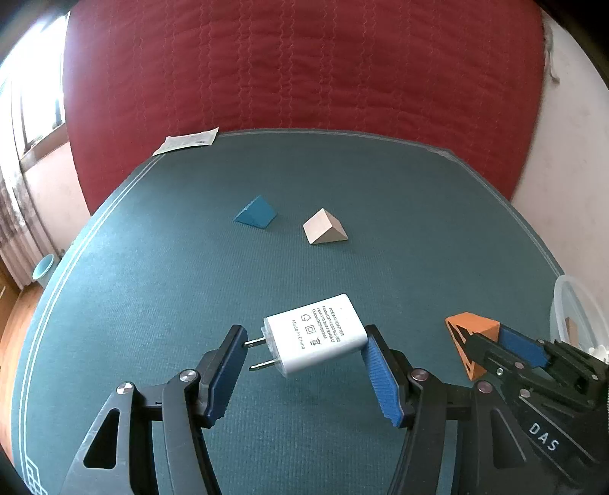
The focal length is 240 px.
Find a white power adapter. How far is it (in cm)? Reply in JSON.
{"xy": [316, 339], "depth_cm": 10.4}
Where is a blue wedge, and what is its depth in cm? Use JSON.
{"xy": [255, 213], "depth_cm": 26.3}
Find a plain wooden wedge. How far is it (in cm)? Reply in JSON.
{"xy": [326, 227], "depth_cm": 23.8}
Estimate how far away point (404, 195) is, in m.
0.34
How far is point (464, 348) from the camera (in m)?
0.15
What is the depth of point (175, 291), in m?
0.20
